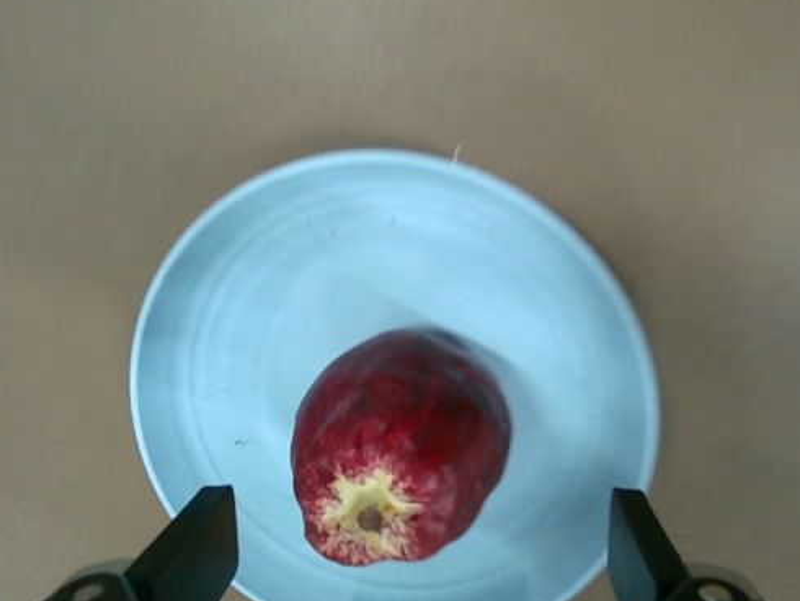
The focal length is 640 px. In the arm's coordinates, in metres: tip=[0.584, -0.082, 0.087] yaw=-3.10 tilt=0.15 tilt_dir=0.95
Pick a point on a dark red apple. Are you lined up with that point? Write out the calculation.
Dark red apple: pixel (404, 446)
Where the gripper would land: (428, 505)
Gap right in the picture ≈ -0.006 m
Gap up in the picture ≈ 0.016 m
Picture right, in the arm's axes = (cos(yaw), sin(yaw)) = (cos(-3.10), sin(-3.10)) = (-0.999, -0.042)
Picture up, in the arm's axes = (-sin(yaw), cos(yaw)) = (0.042, -0.999)
Move = gap right × picture right + gap up × picture up = -0.006 × (-0.999, -0.042) + 0.016 × (0.042, -0.999) = (0.007, -0.016) m
Goal = tip + move = (0.584, -0.082) + (0.007, -0.016) = (0.591, -0.098) m
Distance to move = √(0.007² + (-0.016)²) = 0.017 m
Lined up (within 0.02 m)? 0.017 < 0.02, so yes
